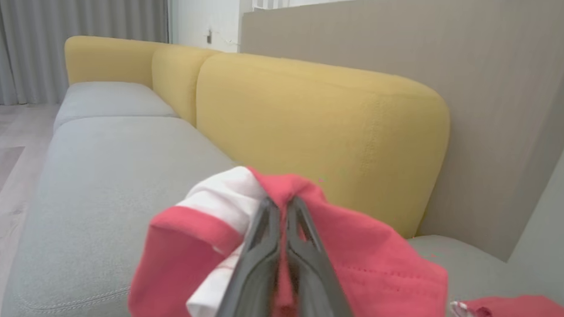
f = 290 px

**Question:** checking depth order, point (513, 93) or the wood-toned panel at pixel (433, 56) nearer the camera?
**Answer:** point (513, 93)

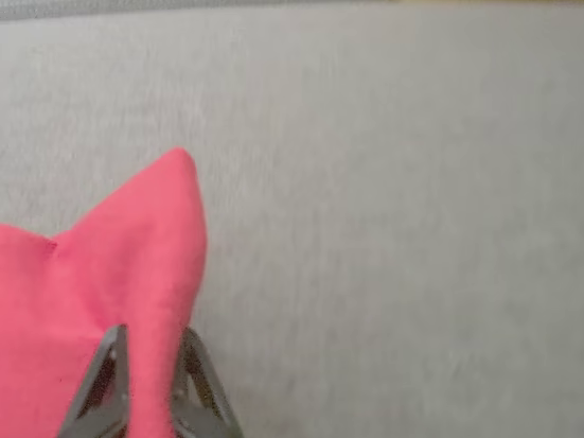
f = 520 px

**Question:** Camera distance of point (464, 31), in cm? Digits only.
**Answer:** 33.2

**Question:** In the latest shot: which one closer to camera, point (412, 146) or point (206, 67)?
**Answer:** point (412, 146)

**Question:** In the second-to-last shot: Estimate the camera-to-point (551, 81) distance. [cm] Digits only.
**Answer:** 56.6

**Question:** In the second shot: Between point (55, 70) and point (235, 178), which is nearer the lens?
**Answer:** point (235, 178)

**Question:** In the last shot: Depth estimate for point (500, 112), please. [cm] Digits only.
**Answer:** 25.4

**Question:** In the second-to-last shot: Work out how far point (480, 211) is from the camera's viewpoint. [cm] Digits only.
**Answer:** 68.0

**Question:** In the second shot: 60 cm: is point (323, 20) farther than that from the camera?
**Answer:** No

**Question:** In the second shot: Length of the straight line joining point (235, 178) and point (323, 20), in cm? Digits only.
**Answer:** 17.0

